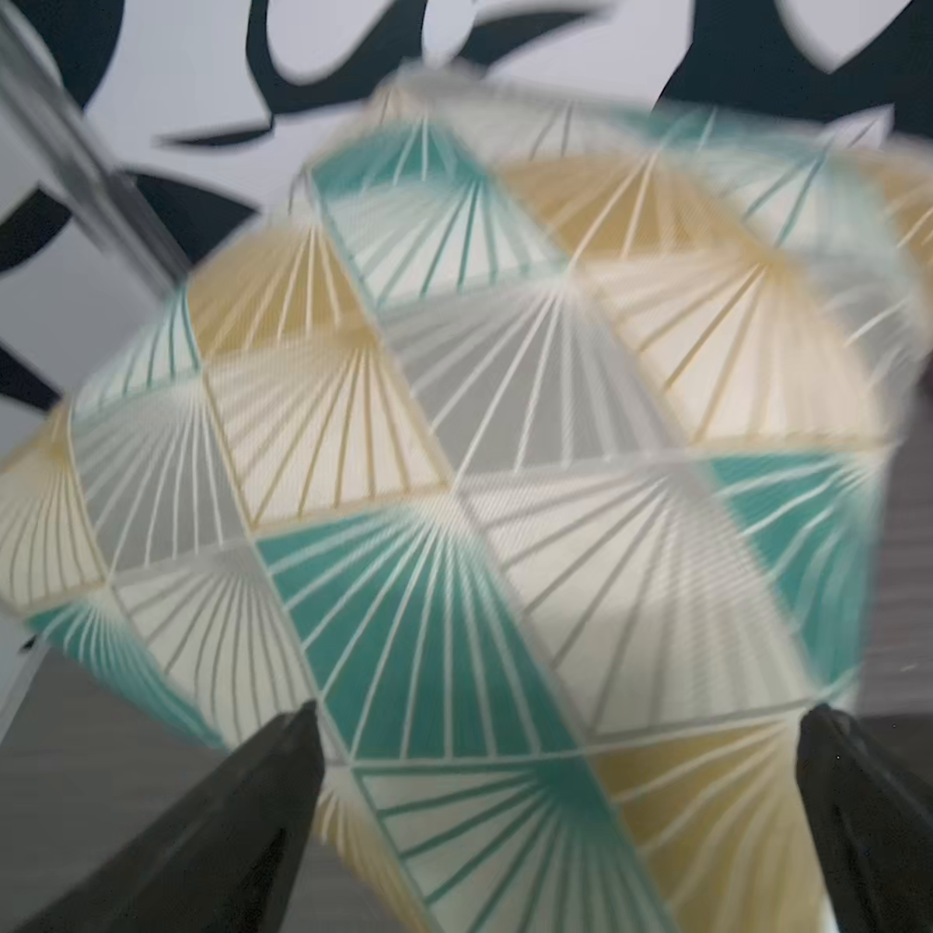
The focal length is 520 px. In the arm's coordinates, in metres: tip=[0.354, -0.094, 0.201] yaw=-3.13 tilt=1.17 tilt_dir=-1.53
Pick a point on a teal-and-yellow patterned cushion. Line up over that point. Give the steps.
Teal-and-yellow patterned cushion: at (477, 403)
Going straight down, the gripper lands at: (557, 786)
Offset right in the image ≈ -0.018 m
Offset up in the image ≈ 0.084 m
Image right, in the arm's axes = (cos(yaw), sin(yaw)) = (cos(-3.13), sin(-3.13)) = (-1.000, -0.012)
Image up, in the arm's axes = (-sin(yaw), cos(yaw)) = (0.012, -1.000)
Move = offset right × image right + offset up × image up = -0.018 × (-1.000, -0.012) + 0.084 × (0.012, -1.000) = (0.019, -0.084) m
New position = tip + move = (0.354, -0.094) + (0.019, -0.084) = (0.373, -0.178) m
Distance to move = √(0.019² + (-0.084)²) = 0.086 m
Already lined up (within 0.02 m)? 0.086 ≥ 0.02, so no
